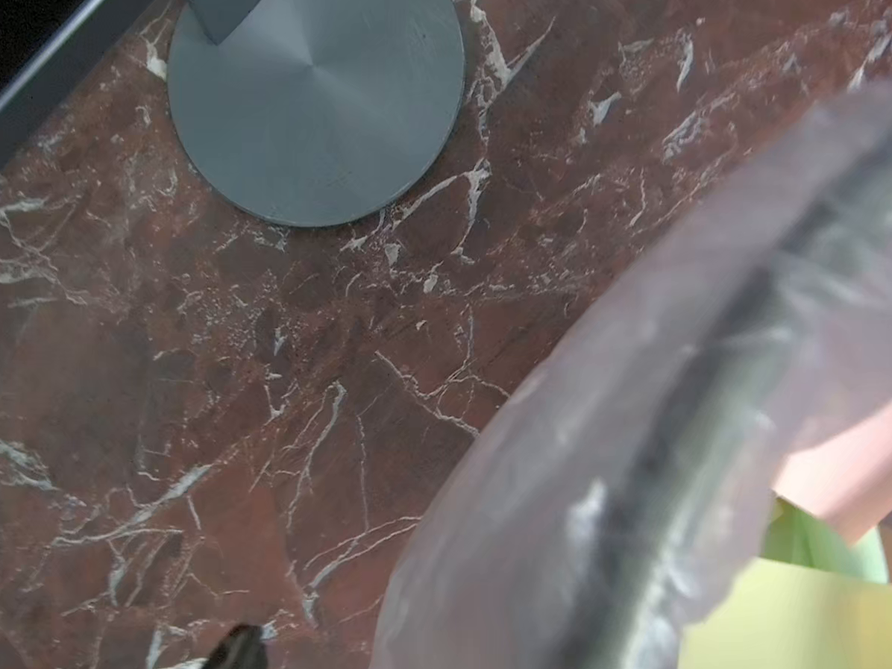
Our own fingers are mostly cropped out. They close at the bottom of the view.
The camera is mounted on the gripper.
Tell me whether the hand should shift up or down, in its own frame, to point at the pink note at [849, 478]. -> You'd move down.
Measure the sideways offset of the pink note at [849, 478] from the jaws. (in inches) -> For the pink note at [849, 478]: 6.6 inches right.
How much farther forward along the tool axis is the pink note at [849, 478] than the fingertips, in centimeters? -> 8.9 centimeters along the approach axis.
